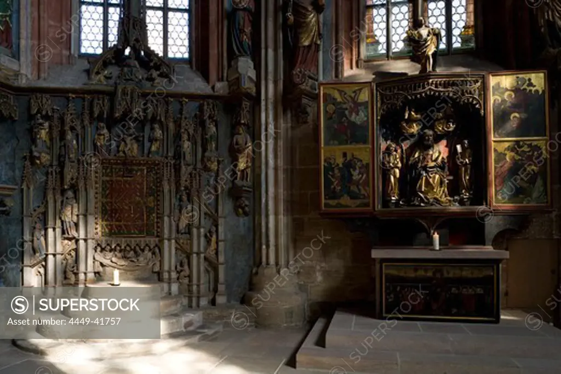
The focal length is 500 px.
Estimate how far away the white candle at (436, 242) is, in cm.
762.1
